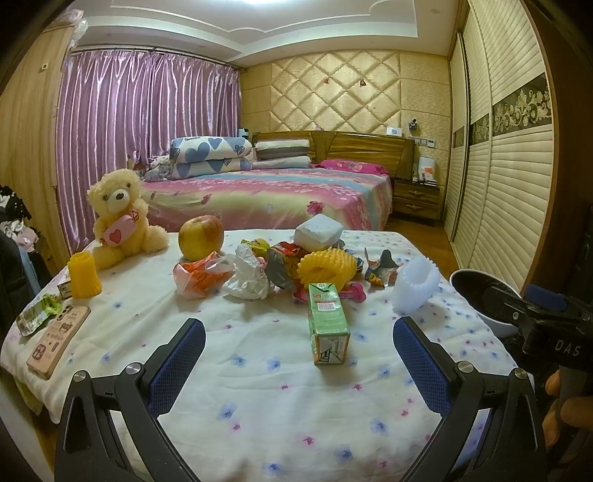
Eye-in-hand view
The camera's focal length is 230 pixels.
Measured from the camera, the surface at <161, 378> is 6 cm away.
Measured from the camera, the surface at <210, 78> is 233 cm away.
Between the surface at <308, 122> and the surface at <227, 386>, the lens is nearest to the surface at <227, 386>.
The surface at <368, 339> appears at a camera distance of 26 cm.
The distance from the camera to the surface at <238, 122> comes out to 293 cm.
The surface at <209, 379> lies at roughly 21 cm from the camera.
